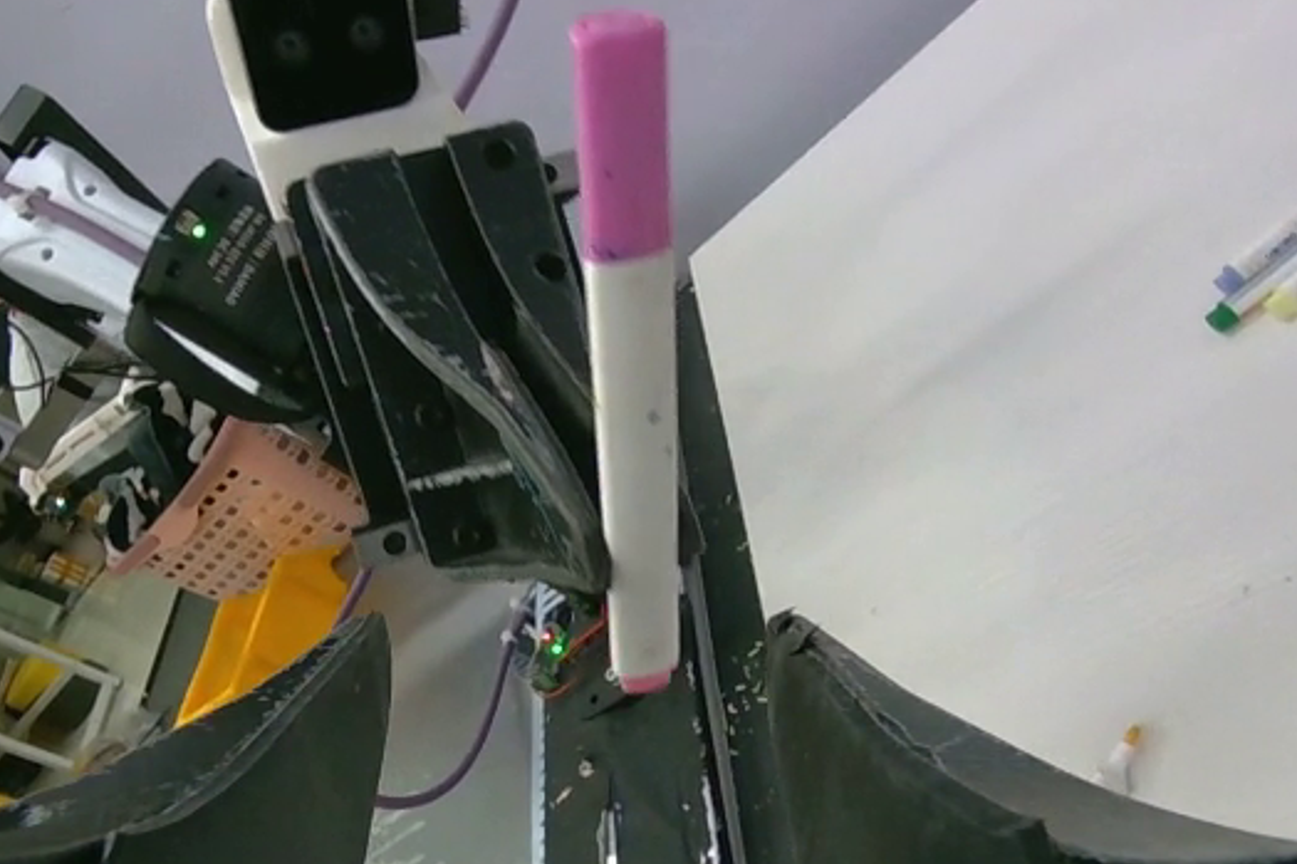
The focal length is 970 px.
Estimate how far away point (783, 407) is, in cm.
56.9
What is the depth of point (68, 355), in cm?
80.9
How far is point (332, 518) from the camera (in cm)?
93.5
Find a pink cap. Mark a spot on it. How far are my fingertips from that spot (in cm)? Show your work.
Where the fingertips would meet: pixel (577, 627), depth ~ 14.9 cm
Pink cap: pixel (620, 45), depth ~ 11.7 cm
Forward = object depth - fingertip depth = 11.7 - 14.9 = -3.2 cm
Right of the fingertips ~ 0.6 cm
Down from the fingertips ~ -7.4 cm
Straight-line distance = sqrt(forward**2 + right**2 + down**2) = sqrt((-3.2)**2 + 0.6**2 + (-7.4)**2) = 8.1 cm
